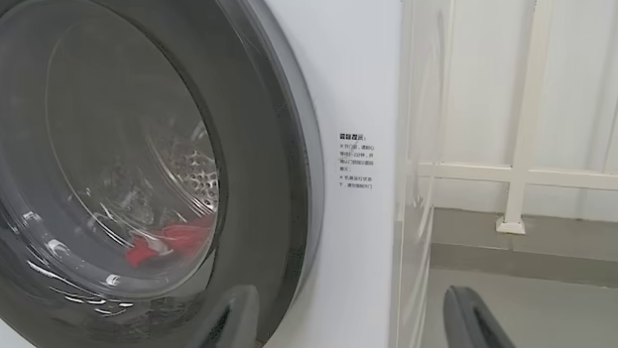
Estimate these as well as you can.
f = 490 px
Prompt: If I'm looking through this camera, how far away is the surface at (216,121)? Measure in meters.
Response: 0.409 meters.

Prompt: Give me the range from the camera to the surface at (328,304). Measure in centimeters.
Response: 46.3 centimeters.

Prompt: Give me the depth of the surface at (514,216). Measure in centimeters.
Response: 131.9 centimeters.

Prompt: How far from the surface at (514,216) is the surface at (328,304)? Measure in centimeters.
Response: 101.6 centimeters.

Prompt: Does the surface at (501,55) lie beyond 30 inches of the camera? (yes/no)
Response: Yes.

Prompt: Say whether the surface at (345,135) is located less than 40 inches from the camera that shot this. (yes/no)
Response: Yes.

